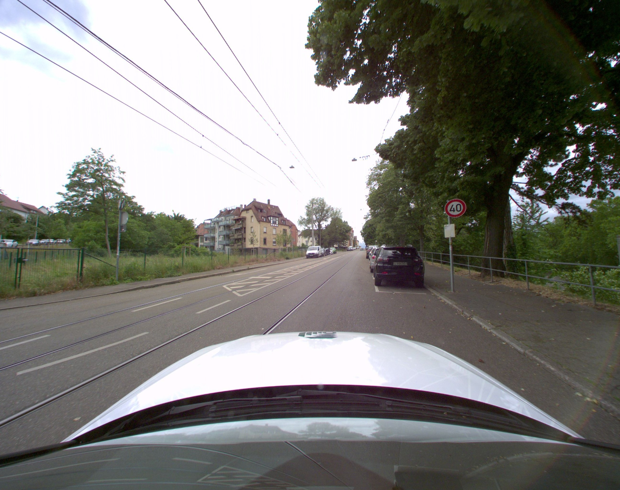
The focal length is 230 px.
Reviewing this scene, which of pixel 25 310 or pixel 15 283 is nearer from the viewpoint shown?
pixel 25 310

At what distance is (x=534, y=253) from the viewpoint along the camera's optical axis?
25.8m

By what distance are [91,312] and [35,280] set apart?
694cm

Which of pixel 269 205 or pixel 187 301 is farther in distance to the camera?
pixel 269 205

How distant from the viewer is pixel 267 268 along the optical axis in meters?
18.0

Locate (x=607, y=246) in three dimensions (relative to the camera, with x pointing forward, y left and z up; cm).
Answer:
(4910, -6212, -62)

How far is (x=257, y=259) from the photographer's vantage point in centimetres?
2404

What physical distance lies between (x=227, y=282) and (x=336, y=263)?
42.3ft

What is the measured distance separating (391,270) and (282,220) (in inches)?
2512

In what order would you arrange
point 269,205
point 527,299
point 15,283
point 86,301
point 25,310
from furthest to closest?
point 269,205 > point 15,283 > point 86,301 > point 25,310 > point 527,299

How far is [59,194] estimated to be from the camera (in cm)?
3283

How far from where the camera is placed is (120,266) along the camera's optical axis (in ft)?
35.2

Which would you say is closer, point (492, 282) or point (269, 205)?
point (492, 282)

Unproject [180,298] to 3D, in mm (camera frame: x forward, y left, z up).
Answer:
(7240, 4165, -1704)

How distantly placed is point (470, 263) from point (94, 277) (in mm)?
16594

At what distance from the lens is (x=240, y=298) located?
706 cm

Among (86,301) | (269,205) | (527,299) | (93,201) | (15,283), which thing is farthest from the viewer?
(269,205)

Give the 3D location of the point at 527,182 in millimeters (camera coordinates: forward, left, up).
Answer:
(11559, -10605, 2984)

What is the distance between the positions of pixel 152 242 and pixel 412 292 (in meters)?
58.4

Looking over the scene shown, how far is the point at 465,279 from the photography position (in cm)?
978

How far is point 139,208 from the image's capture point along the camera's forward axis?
5422 cm

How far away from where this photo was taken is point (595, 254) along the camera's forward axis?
59.0m

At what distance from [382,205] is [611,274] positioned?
1747 cm
